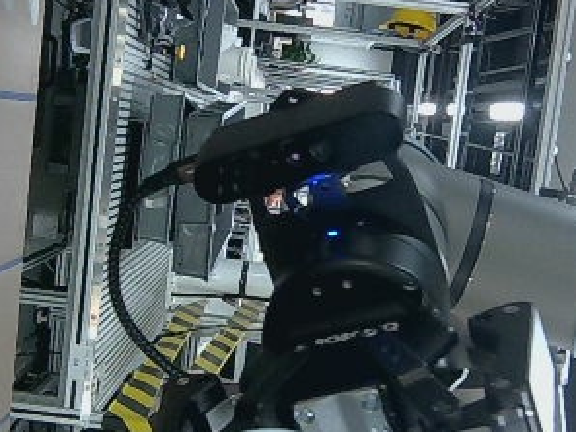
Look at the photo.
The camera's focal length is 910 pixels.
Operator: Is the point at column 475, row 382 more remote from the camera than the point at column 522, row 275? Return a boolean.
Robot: False
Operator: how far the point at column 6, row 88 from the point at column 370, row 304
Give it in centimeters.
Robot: 97.6 cm
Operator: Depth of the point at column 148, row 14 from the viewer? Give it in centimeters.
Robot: 209.0 cm
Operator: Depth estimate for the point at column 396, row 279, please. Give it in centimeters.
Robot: 32.8 cm
